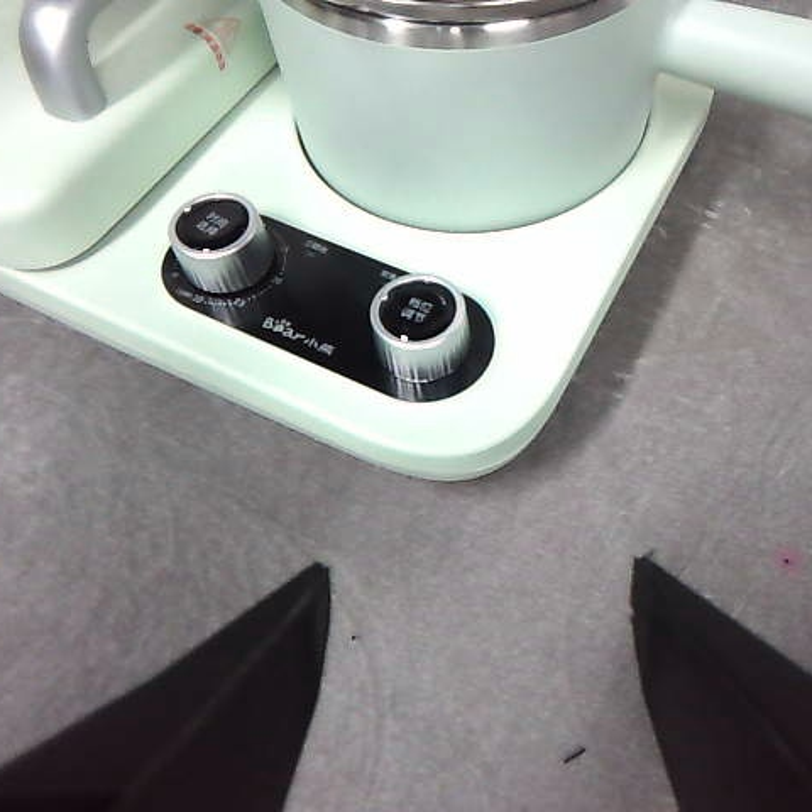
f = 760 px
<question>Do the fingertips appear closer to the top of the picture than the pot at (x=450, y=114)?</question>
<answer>No.</answer>
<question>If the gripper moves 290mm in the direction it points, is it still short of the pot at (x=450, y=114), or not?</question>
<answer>No.</answer>
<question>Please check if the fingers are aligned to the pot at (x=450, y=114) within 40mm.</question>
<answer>No.</answer>
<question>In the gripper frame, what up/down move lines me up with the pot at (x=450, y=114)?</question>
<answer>70mm up.</answer>
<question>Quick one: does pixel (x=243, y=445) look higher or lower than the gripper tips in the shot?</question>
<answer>Higher.</answer>
